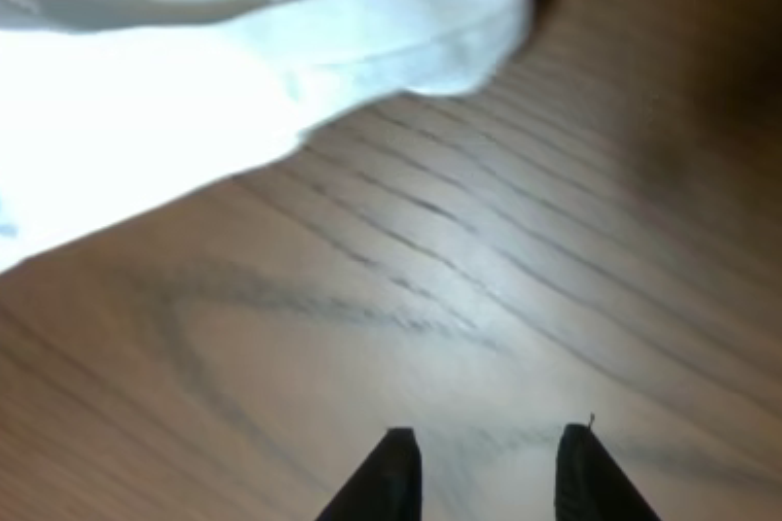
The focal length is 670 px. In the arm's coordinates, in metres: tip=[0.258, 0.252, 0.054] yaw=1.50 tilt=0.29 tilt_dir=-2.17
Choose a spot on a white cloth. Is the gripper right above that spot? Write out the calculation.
White cloth: pixel (155, 11)
Going straight down, the gripper lands at: (561, 304)
Gap right in the image ≈ -0.089 m
Gap up in the image ≈ 0.066 m
Image right, in the arm's axes = (cos(yaw), sin(yaw)) = (cos(1.50), sin(1.50)) = (0.071, 0.997)
Image up, in the arm's axes = (-sin(yaw), cos(yaw)) = (-0.997, 0.071)
Move = gap right × image right + gap up × image up = -0.089 × (0.071, 0.997) + 0.066 × (-0.997, 0.071) = (-0.072, -0.084) m
New position = tip + move = (0.258, 0.252) + (-0.072, -0.084) = (0.186, 0.168) m
Distance to move = √((-0.072)² + (-0.084)²) = 0.111 m
Lined up (within 0.02 m)? 0.111 ≥ 0.02, so no
